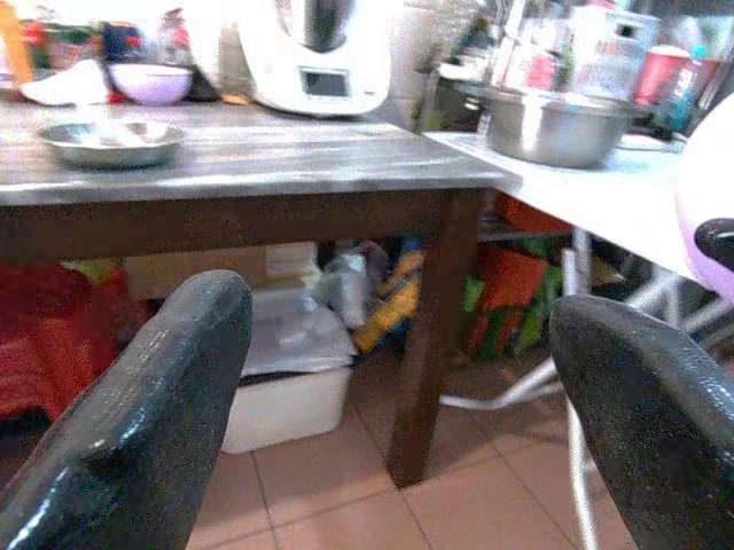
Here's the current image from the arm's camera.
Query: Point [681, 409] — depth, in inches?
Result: 2.5 in
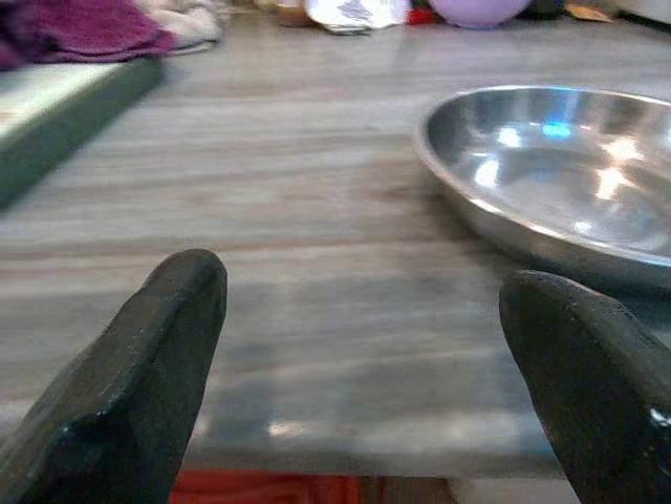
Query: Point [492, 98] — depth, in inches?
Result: 8.4 in
